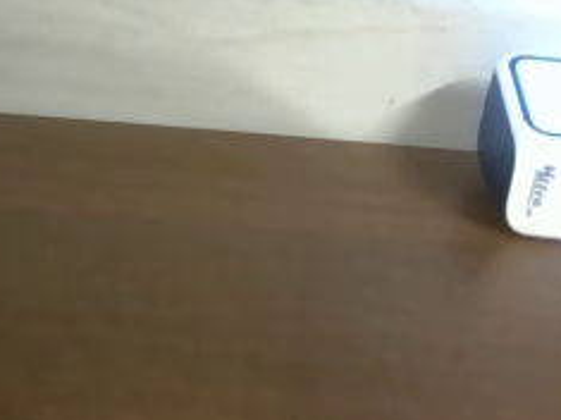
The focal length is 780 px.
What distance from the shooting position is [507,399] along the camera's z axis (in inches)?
15.22

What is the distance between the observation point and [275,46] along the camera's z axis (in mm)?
612

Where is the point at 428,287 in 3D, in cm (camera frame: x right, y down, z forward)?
(8.5, 4.6, 46.7)

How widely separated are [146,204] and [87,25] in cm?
17.3

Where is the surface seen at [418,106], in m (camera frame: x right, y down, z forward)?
(0.109, -0.083, 0.642)

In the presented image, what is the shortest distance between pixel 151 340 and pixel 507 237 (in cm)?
26.2

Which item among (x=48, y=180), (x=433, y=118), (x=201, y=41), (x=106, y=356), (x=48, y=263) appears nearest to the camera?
(x=106, y=356)

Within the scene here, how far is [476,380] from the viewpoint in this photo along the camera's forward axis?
0.396m

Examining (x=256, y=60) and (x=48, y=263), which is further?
(x=256, y=60)

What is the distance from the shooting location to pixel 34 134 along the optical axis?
58.4 cm

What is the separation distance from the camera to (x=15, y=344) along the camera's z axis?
0.371 meters

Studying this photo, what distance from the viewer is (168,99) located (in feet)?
2.055

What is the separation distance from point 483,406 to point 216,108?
34.3 cm

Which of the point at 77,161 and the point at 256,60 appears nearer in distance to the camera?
the point at 77,161

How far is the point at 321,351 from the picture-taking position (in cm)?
40.1

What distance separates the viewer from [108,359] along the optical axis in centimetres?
37.2

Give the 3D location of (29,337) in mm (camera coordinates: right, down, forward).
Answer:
(-127, 64, 378)

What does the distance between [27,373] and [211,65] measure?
0.330 metres

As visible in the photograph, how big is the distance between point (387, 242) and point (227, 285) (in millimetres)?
119

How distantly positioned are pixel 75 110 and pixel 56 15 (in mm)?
78

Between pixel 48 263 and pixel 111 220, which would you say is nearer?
pixel 48 263

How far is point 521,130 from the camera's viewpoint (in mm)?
527

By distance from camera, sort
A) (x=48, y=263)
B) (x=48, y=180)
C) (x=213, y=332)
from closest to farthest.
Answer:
1. (x=213, y=332)
2. (x=48, y=263)
3. (x=48, y=180)
